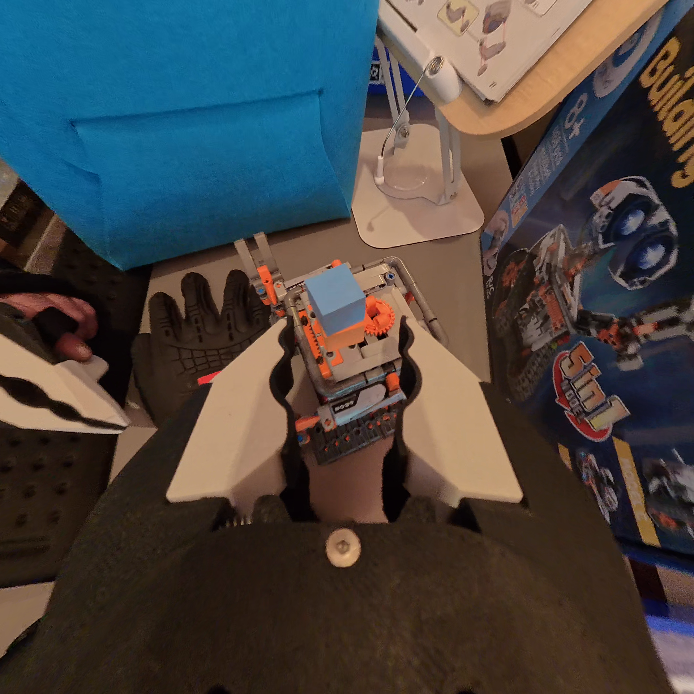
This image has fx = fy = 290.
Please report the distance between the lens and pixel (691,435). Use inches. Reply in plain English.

It's roughly 4.9 in from the lens.

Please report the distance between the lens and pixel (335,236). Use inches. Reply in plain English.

It's roughly 15.0 in from the lens.

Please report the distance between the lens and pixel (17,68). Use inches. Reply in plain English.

It's roughly 6.8 in from the lens.

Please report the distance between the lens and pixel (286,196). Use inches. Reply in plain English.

It's roughly 12.0 in from the lens.

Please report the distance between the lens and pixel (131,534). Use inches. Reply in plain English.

It's roughly 2.1 in from the lens.

